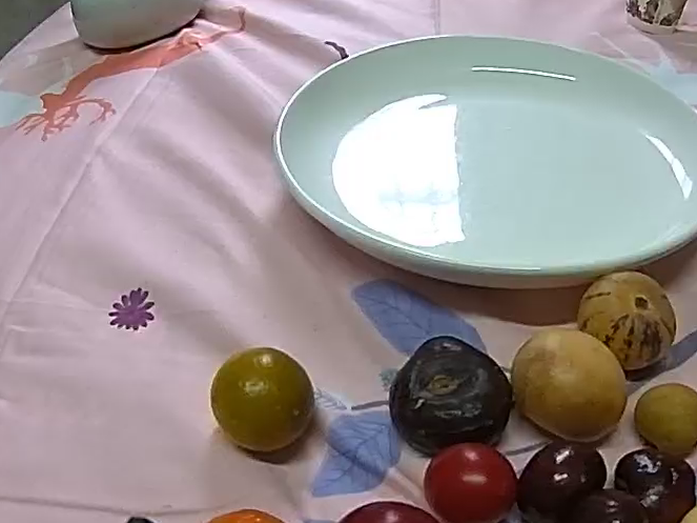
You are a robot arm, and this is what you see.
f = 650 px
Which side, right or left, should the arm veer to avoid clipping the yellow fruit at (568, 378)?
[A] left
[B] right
A

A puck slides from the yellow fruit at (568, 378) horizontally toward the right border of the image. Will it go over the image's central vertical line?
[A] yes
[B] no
B

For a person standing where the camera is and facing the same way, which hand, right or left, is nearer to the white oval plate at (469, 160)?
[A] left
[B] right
B

